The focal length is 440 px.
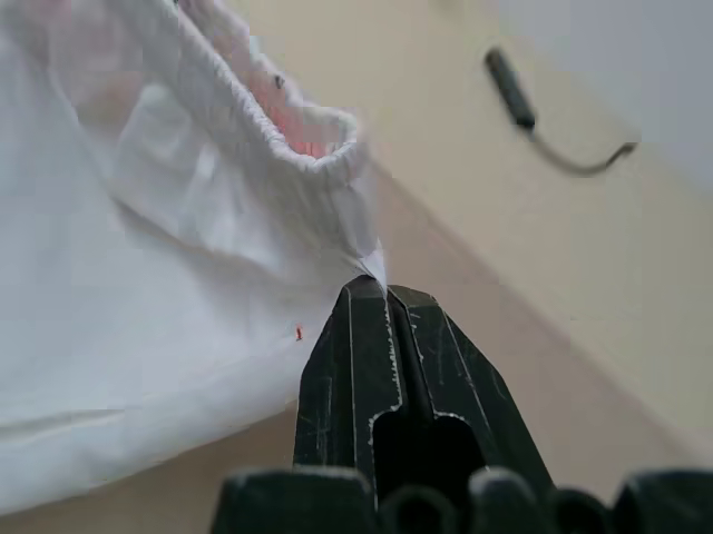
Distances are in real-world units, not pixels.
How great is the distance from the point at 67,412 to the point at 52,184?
107 mm

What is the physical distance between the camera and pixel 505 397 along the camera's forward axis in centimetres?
6.3

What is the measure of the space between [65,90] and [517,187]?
1.169 ft

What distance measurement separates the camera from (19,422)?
0.161 m

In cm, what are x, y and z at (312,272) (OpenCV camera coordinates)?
(-0.9, 0.2, 10.7)

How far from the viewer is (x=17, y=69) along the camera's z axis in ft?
0.708

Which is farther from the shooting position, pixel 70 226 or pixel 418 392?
pixel 70 226

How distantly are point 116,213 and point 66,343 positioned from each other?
0.061 metres

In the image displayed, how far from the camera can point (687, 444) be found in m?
0.311

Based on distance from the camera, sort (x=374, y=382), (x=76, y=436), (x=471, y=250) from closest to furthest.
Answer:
1. (x=374, y=382)
2. (x=76, y=436)
3. (x=471, y=250)

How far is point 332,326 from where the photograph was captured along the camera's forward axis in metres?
0.072

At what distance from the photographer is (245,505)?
46mm

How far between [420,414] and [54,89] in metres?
0.243

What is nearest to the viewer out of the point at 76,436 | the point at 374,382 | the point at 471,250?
the point at 374,382

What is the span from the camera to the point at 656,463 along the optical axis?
292 mm

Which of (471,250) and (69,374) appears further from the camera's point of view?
(471,250)

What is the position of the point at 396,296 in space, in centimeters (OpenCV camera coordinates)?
(0.8, 0.6, 8.0)

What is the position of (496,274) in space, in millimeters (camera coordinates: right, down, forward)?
(111, 7, 335)

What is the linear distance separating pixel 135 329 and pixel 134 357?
1.3cm

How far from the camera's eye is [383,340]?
0.225ft

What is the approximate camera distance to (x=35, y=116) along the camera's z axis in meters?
0.209

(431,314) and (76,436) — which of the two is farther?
(76,436)

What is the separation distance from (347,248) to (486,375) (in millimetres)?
39
